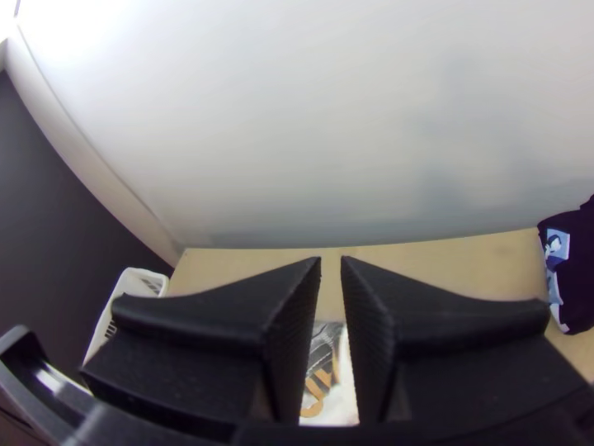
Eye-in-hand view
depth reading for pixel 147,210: 118 cm.
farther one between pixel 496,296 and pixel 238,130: Pixel 238,130.
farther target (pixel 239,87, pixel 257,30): Pixel 239,87.
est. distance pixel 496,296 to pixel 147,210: 131 cm.
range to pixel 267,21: 38 cm.
